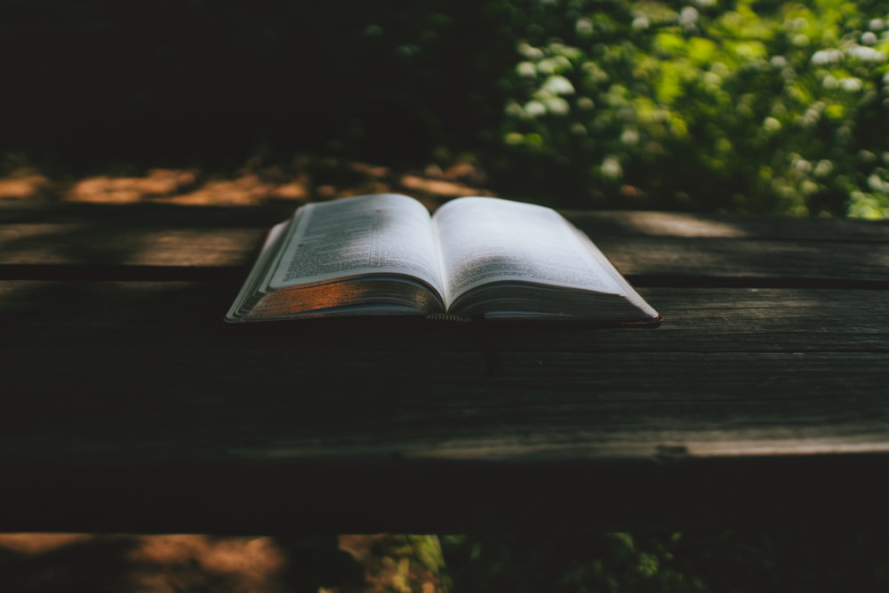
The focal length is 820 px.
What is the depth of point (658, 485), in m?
0.391
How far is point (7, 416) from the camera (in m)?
0.398
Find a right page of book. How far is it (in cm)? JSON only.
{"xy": [515, 247], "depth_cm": 54.4}
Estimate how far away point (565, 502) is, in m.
0.393
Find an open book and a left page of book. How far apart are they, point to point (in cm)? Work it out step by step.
Open book: at (435, 265), depth ≈ 53.7 cm
Left page of book: at (359, 242), depth ≈ 54.8 cm
Gap across the image ≈ 5.3 cm
Depth gap = 54.8 − 53.7 = 1.1 cm
Straight-line distance = √(gap across the image² + depth gap²) = √(5.3² + 1.1²) = 5.4 cm
